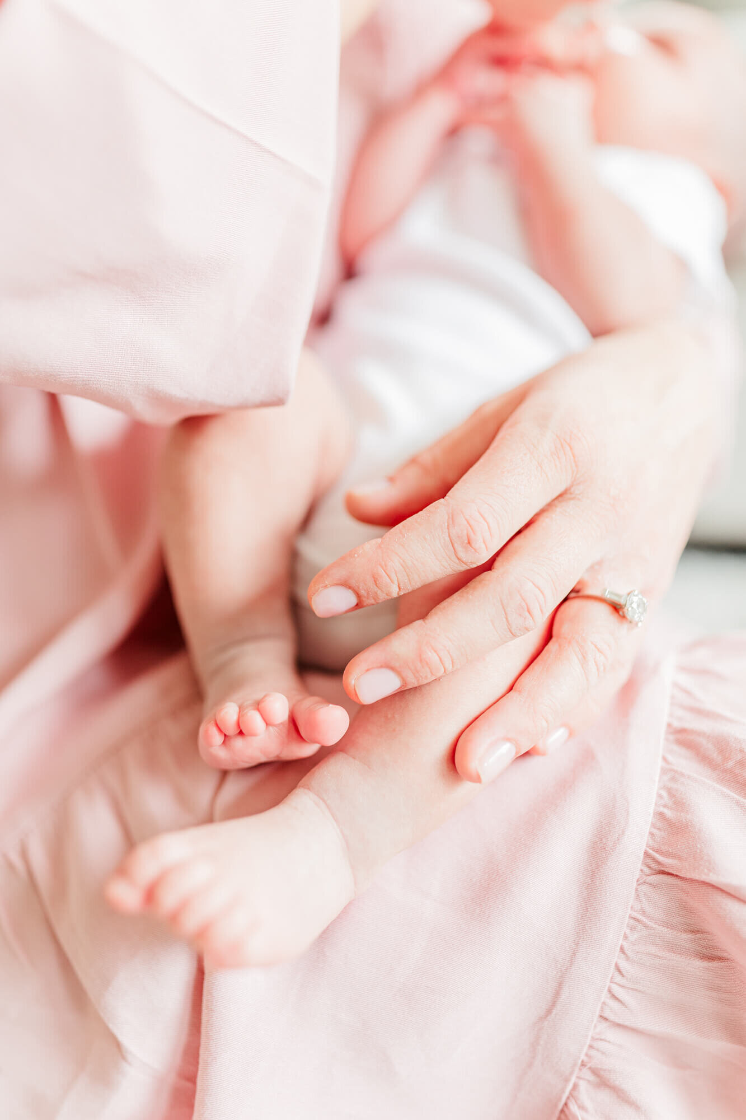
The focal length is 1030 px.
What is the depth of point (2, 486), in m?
0.270
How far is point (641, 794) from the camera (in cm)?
22.8
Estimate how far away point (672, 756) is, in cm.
23.5
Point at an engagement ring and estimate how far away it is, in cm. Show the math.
Position in the image: (618, 602)
Edge pixels: (570, 591), (646, 610)
Apparent size = √((646 - 570)² + (610 - 591)²) = 78 px
Real size ≈ 1.9 cm
Depth = focal length × real size / apparent size = 1030 × 1.9 / 78 = 25.1 cm
